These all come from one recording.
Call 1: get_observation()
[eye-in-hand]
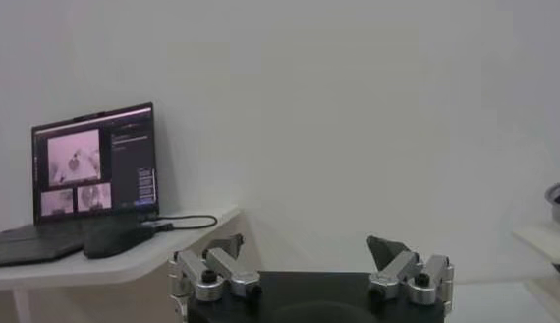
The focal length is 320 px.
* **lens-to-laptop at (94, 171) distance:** 75.4 centimeters
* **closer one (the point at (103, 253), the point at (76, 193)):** the point at (103, 253)
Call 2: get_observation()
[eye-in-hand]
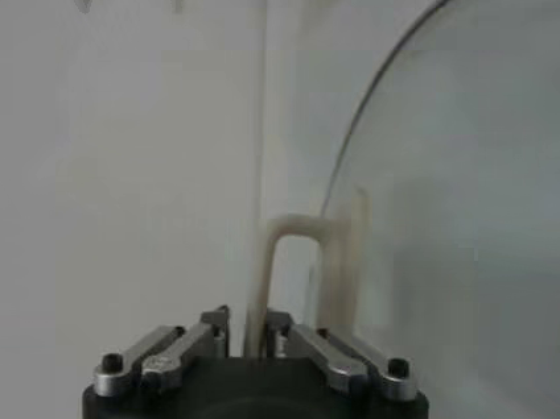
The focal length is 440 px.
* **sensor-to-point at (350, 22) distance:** 33.0 centimeters
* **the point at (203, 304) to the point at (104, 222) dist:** 16.6 centimeters
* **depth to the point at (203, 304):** 55.4 centimeters
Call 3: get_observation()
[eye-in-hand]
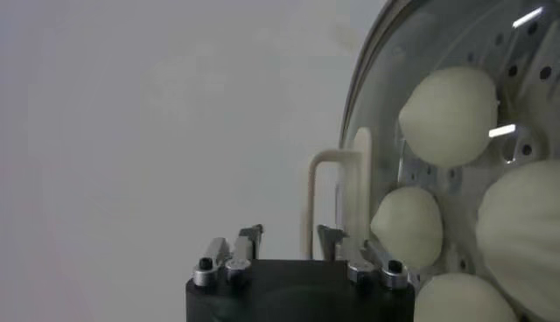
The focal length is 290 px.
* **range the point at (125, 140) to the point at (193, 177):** 13.8 centimeters
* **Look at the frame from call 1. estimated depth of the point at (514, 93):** 57.9 centimeters
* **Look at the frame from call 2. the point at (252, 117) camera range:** 58.3 centimeters
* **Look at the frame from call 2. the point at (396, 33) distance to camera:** 27.2 centimeters
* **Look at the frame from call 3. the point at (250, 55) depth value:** 55.9 centimeters
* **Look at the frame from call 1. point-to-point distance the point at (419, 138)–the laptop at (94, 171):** 71.2 centimeters
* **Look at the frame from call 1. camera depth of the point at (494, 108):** 58.9 centimeters
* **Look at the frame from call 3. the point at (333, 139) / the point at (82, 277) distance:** 49.4 centimeters
